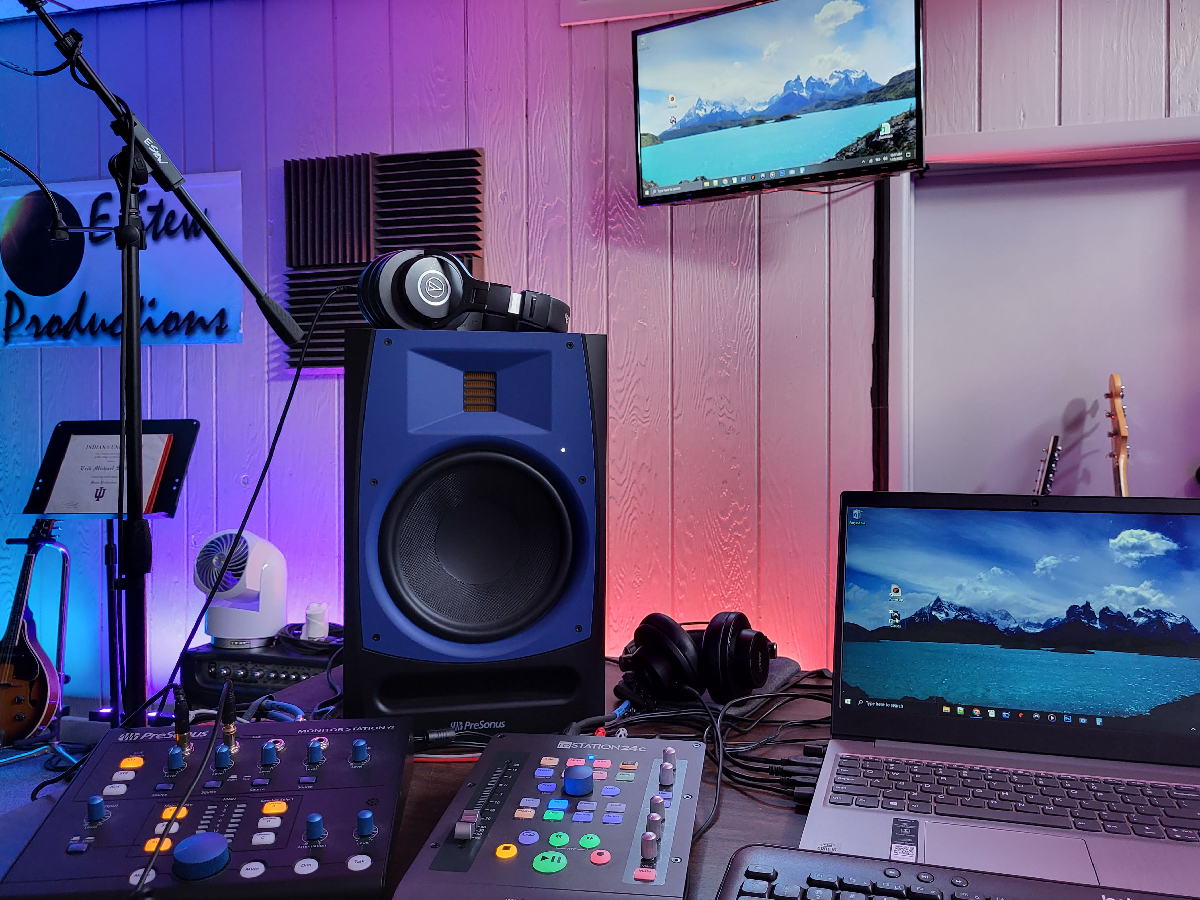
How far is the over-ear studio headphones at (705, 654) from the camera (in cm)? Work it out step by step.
Edge pixels: (619, 658), (775, 656)
True span ≈ 17.5 cm
Span in pixels = √((775 − 619)² + (658 − 656)²) = 156 px
Focal length ≈ 1010 px
Depth = focal length × true span ÷ span in pixels = 1010 × 17.5 ÷ 156 = 113.3 cm
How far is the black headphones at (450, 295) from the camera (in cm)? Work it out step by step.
Edge pixels: (358, 304), (569, 308)
True span ≈ 22.4 cm
Span in pixels = √((569 − 358)² + (308 − 304)²) = 211 px
Depth = focal length × true span ÷ span in pixels = 1010 × 22.4 ÷ 211 = 107.2 cm
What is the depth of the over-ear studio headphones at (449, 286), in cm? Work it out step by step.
Edge pixels: (358, 302), (569, 307)
True span ≈ 22.5 cm
Span in pixels = √((569 − 358)² + (307 − 302)²) = 211 px
Depth = focal length × true span ÷ span in pixels = 1010 × 22.5 ÷ 211 = 107.7 cm
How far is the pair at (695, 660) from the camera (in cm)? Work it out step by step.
Edge pixels: (620, 660), (776, 656)
True span ≈ 17.6 cm
Span in pixels = √((776 − 620)² + (660 − 656)²) = 156 px
Depth = focal length × true span ÷ span in pixels = 1010 × 17.6 ÷ 156 = 113.9 cm
